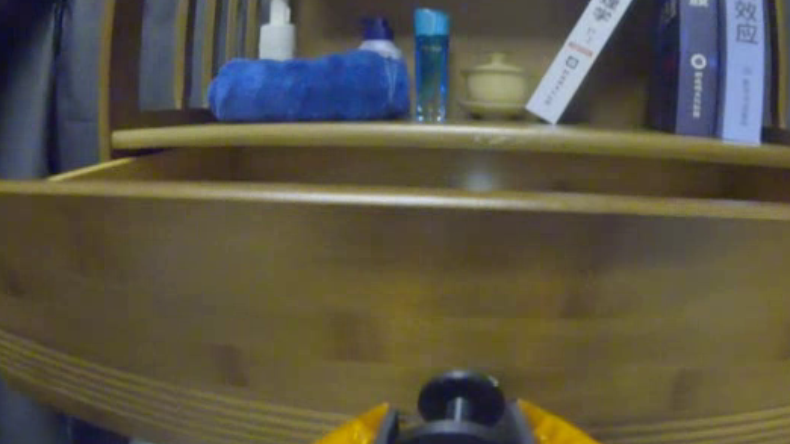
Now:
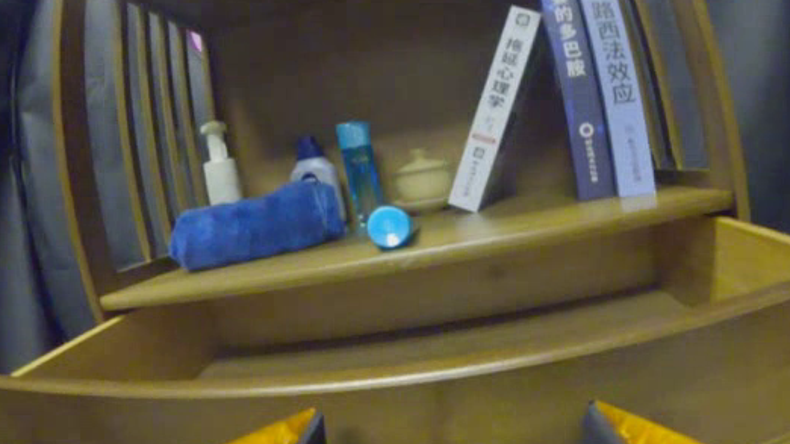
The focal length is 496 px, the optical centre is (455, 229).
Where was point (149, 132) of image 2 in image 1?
out of view
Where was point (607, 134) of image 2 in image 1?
[721, 70]
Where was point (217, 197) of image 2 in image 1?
[269, 57]
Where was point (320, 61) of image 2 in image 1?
out of view
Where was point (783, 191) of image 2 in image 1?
out of view
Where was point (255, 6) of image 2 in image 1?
out of view
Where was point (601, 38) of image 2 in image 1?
out of view
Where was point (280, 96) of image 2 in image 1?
out of view
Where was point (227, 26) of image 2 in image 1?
out of view
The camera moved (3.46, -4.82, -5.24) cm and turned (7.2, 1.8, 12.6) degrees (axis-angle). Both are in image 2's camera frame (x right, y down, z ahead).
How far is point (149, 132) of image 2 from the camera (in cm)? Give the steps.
Same point in image 1: out of view, so can't triangulate
Depth by eye ≈ 46.6 cm
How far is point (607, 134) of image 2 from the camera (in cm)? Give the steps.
Same point in image 1: (721, 70)
Lens distortion: too large to triangulate
Depth by eye ≈ 42.7 cm
